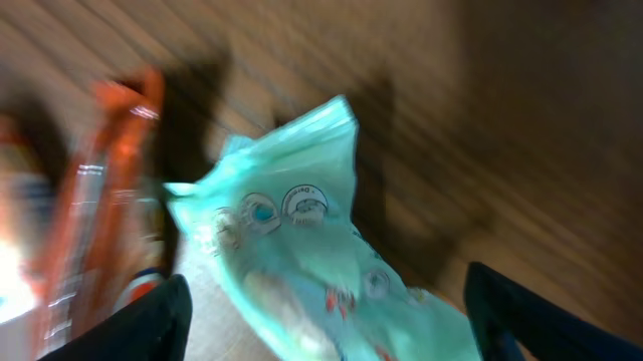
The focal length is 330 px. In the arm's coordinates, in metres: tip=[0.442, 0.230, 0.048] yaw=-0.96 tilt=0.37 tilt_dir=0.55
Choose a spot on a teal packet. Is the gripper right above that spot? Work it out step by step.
Teal packet: pixel (300, 250)
Spot straight below the gripper: (317, 279)
Error right in the image: about -0.006 m
Error up in the image: about 0.009 m
Image right, in the arm's axes = (cos(yaw), sin(yaw)) = (cos(-0.96), sin(-0.96)) = (0.574, -0.819)
Image up, in the arm's axes = (-sin(yaw), cos(yaw)) = (0.819, 0.574)
Move = error right * image right + error up * image up = -0.006 * (0.574, -0.819) + 0.009 * (0.819, 0.574) = (0.004, 0.010) m
Goal = tip + move = (0.442, 0.230) + (0.004, 0.010) = (0.446, 0.240) m
Length of the move = sqrt(0.004^2 + 0.010^2) = 0.011 m
Lined up (within 0.02 m)? 0.011 < 0.02, so yes
